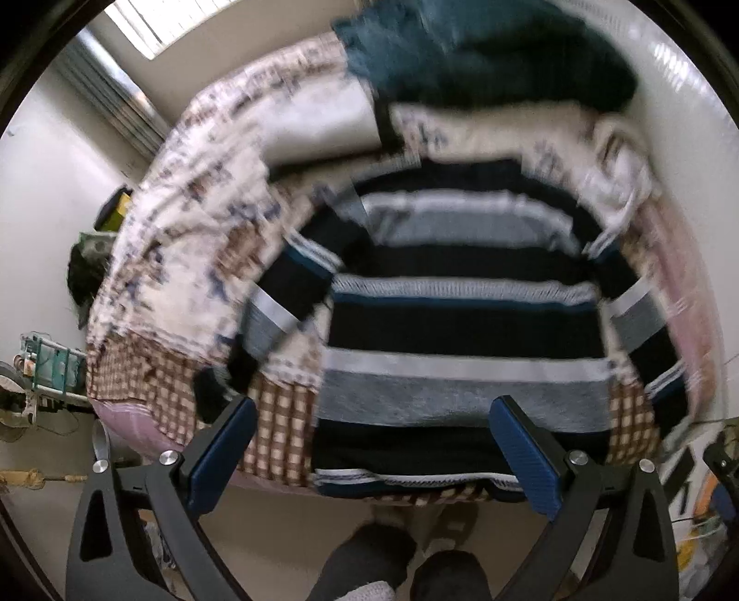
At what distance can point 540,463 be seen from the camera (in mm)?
69

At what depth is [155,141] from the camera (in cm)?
95.4
